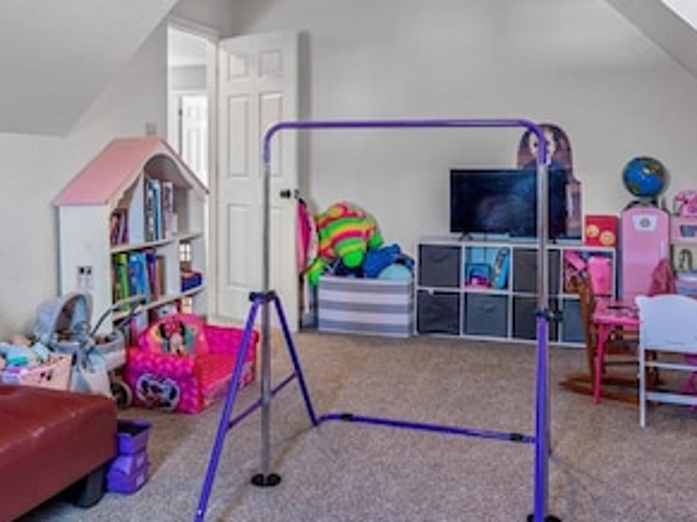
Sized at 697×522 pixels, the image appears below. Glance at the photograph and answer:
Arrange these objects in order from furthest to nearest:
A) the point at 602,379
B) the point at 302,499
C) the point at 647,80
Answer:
the point at 647,80 → the point at 602,379 → the point at 302,499

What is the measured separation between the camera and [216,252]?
582 cm

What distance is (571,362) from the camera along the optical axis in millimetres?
4893

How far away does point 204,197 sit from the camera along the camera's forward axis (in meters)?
4.60

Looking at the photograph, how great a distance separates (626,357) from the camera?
15.0 feet

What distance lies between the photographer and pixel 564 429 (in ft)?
12.1

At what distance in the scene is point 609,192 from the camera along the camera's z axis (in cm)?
541

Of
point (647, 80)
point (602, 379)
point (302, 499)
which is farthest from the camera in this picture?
point (647, 80)

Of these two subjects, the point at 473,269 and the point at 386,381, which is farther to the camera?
the point at 473,269

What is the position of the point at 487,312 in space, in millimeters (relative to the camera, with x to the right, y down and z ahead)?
(950, 342, 5370)

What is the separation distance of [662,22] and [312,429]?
3.05 metres

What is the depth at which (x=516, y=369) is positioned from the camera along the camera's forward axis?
15.3ft

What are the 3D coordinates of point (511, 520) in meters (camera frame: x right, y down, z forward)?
(0.56, 0.90, 2.78)

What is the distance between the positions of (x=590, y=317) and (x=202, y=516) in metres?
2.39

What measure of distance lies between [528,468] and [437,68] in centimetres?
333

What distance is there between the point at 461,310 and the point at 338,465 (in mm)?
2421

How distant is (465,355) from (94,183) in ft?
8.41

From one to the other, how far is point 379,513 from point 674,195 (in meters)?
3.52

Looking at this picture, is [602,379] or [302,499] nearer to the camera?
[302,499]

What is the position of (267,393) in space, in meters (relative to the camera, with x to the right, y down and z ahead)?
(-0.33, 0.52, 3.03)

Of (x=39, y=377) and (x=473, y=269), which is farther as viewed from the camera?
(x=473, y=269)

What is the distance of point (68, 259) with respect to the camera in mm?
3793

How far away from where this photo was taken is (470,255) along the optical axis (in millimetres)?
5436
